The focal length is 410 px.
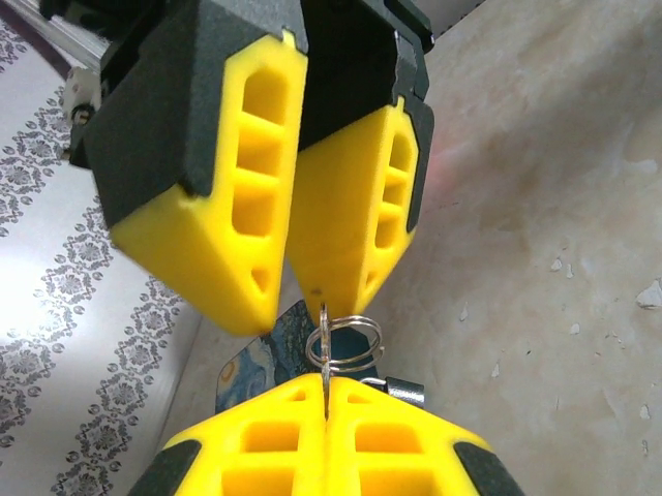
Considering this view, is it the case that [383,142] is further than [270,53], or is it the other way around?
[383,142]

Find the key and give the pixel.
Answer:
(325, 357)

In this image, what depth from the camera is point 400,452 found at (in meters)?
0.07

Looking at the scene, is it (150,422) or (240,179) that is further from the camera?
(150,422)

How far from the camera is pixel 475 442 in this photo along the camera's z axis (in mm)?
64

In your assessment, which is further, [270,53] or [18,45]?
[18,45]

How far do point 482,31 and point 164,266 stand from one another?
1.755 feet

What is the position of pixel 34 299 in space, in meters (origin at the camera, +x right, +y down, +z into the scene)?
(-0.399, 0.066, 0.555)

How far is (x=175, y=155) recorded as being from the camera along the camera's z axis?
0.232 feet

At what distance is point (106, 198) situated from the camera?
0.09 metres

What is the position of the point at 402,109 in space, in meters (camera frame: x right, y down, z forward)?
(0.022, -0.040, 0.114)

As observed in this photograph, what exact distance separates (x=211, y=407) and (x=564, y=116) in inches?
19.63

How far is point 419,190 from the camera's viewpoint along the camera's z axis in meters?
0.13

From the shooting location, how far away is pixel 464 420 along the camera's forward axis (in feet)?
0.87

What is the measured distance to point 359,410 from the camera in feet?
0.24

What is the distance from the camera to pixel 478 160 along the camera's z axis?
1.250 feet

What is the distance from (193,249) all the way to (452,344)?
10.36 inches

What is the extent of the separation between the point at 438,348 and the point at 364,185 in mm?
229
